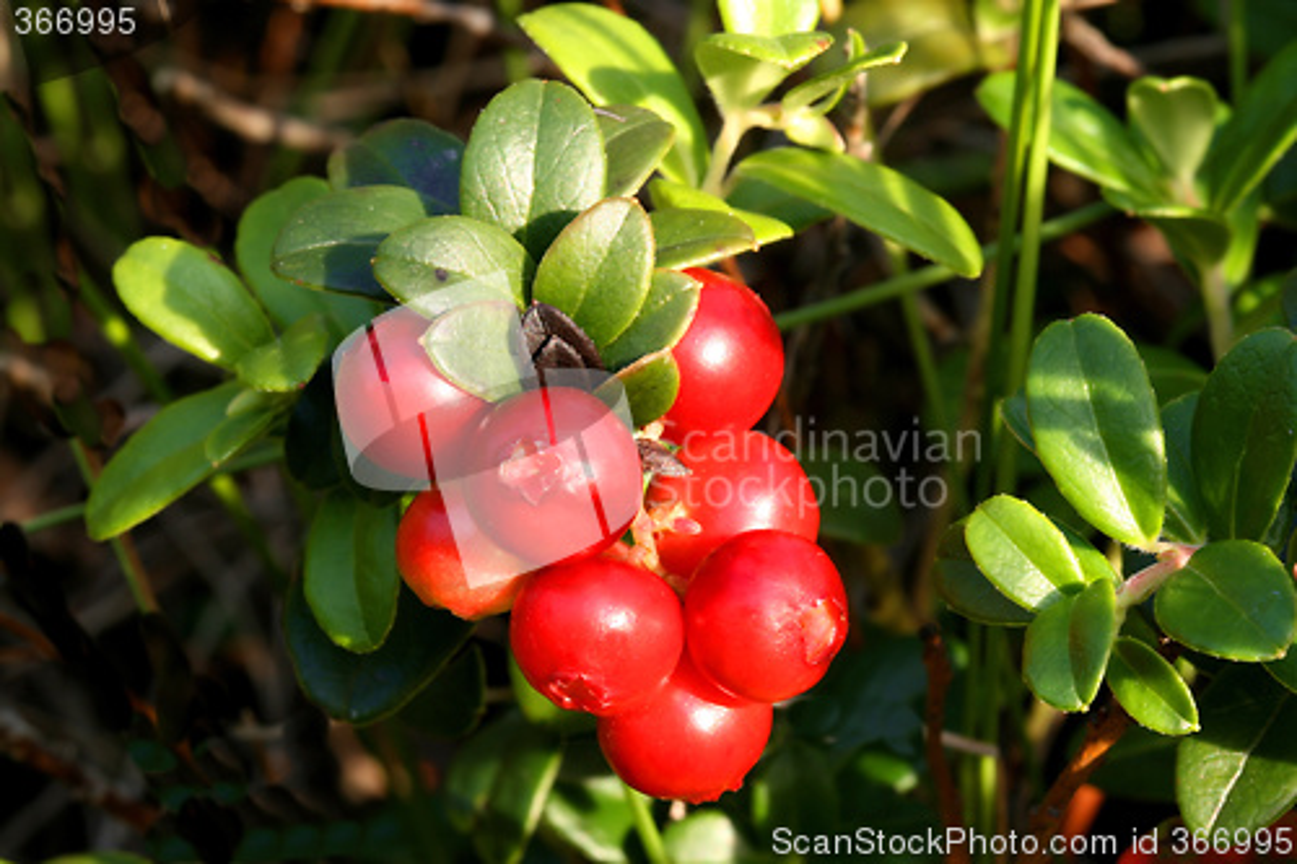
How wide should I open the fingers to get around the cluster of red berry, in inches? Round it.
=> about 1 in
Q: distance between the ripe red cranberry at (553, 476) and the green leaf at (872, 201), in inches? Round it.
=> about 1 in
